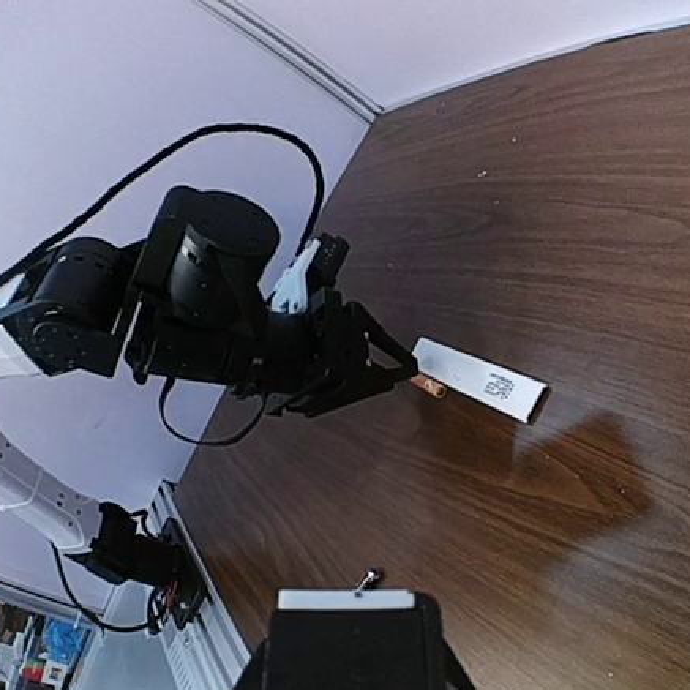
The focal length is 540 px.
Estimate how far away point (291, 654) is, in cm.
7.9
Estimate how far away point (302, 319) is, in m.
0.367
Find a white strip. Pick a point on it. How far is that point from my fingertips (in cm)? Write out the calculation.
Where the fingertips would meet: pixel (351, 662), depth ≈ 9.2 cm
White strip: pixel (501, 387), depth ≈ 36.9 cm
Ahead = object depth - fingertip depth = 36.9 - 9.2 = 27.7 cm
Right of the fingertips ≈ 11.1 cm
Down from the fingertips ≈ -4.6 cm
Distance = sqrt(ahead^2 + right^2 + down^2) = sqrt(27.7^2 + 11.1^2 + (-4.6)^2) = 30.2 cm
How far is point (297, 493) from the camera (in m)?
0.520
